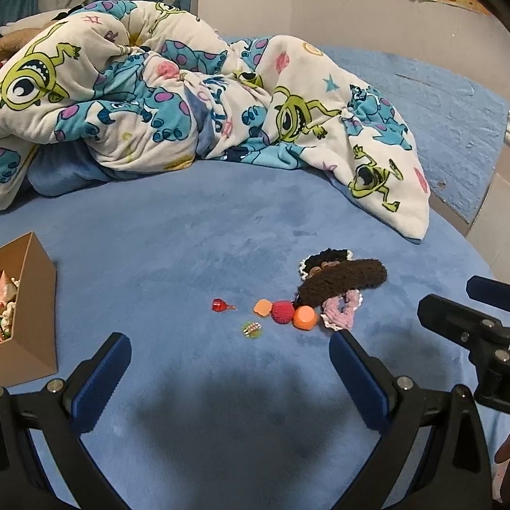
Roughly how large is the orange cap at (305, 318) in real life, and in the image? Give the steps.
Real size ≈ 2.6 cm
Edge pixels: (302, 330), (309, 306)
Size in the image = sqrt((309 - 302)^2 + (330 - 306)^2) = 25 px
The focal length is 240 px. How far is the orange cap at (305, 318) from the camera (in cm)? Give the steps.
Distance = focal length * real size / size in the image = 240 * 2.6 / 25 = 25.0 cm
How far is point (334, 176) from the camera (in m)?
0.45
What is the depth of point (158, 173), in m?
0.51
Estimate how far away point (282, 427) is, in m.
0.17
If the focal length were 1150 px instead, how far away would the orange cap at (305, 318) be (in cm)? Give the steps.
Distance = focal length * real size / size in the image = 1150 * 2.6 / 25 = 119.6 cm
